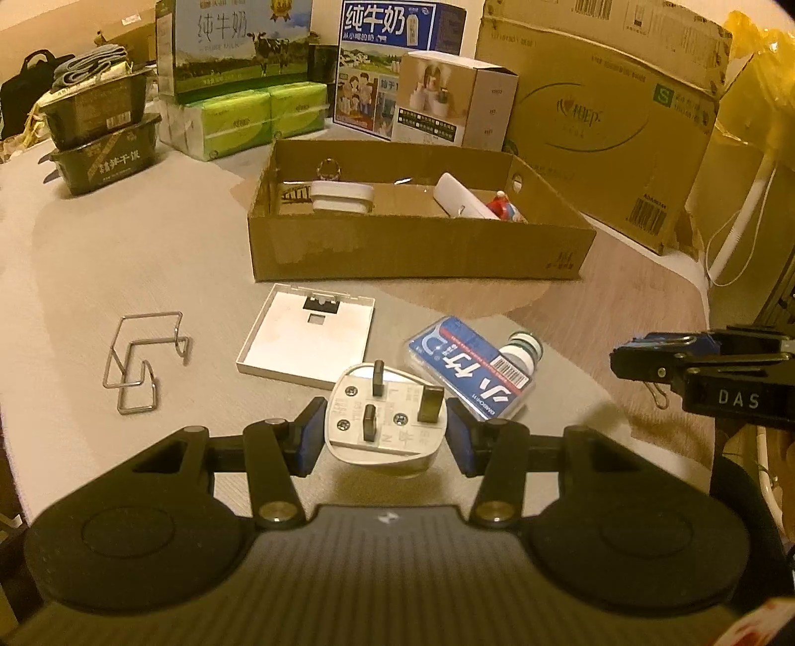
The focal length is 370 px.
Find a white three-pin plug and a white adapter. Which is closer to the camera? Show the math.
White three-pin plug: pixel (382, 423), depth ~ 13.7 cm
White adapter: pixel (342, 197), depth ~ 34.0 cm
Depths: 13.7 < 34.0
Closer: white three-pin plug
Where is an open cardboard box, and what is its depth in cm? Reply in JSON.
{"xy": [423, 248], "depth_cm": 31.4}
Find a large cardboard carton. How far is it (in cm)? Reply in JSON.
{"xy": [611, 119], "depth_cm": 41.4}
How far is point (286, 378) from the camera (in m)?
0.240
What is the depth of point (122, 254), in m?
0.320
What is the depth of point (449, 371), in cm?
22.7
